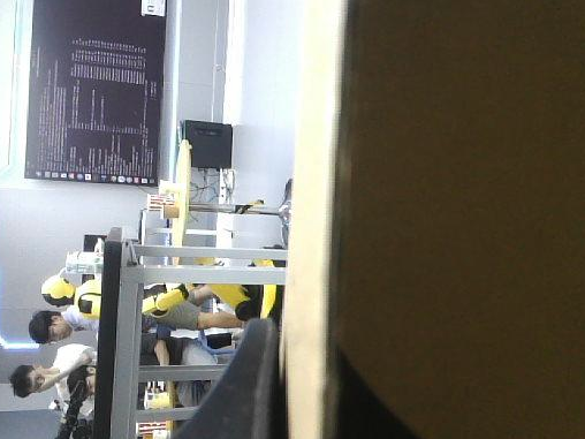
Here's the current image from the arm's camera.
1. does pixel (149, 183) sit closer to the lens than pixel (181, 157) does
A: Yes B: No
B
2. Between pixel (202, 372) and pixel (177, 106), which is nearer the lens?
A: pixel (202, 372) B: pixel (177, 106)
A
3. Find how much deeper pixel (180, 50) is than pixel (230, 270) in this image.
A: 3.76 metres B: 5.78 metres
A
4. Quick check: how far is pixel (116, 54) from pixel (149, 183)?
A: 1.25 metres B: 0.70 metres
A
